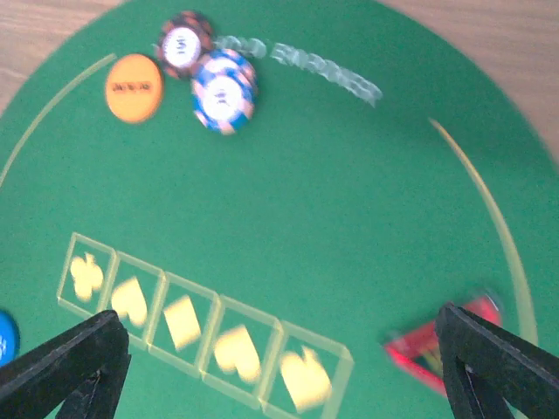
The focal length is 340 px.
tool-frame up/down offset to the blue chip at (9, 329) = 14 centimetres down
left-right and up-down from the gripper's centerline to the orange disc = 11 centimetres to the left, 5 centimetres up
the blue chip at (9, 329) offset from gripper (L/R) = 22 centimetres to the left
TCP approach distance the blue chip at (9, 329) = 13 centimetres
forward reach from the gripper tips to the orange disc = 20 centimetres
